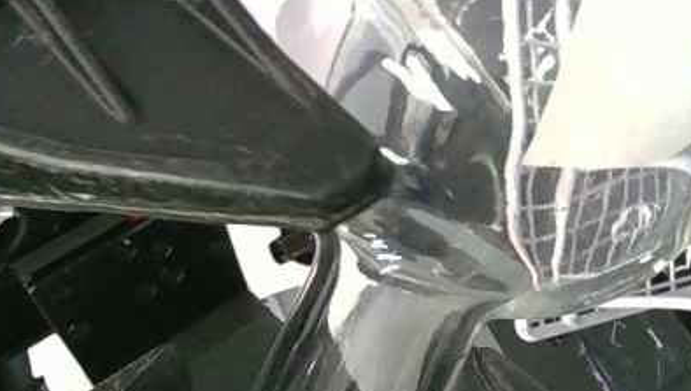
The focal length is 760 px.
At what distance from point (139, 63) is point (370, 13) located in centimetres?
3.5

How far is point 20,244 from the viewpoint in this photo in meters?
0.181

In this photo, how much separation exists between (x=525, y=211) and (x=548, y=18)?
0.092 ft

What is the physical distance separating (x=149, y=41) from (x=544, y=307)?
0.247ft

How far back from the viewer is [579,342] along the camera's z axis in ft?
1.380

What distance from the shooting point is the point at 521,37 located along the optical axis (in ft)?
0.369

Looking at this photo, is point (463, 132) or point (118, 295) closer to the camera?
point (463, 132)

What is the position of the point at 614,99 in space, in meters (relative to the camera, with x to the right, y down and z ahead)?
(0.040, -0.014, 0.113)

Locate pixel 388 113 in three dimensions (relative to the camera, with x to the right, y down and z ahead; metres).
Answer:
(0.006, -0.012, 0.115)

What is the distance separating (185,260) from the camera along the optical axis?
198mm

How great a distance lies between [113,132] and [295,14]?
3.8 centimetres

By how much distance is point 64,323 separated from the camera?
7.27 inches

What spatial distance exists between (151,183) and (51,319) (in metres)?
0.098

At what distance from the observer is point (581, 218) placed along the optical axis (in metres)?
0.117

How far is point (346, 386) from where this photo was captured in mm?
113

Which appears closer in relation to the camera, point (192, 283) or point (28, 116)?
point (28, 116)

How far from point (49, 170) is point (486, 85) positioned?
0.205 feet

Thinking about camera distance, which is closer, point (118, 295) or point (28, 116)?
point (28, 116)

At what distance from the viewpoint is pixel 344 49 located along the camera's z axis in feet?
0.392

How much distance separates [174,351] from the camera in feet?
0.443

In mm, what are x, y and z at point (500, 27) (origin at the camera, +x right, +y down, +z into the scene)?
(23, -24, 113)
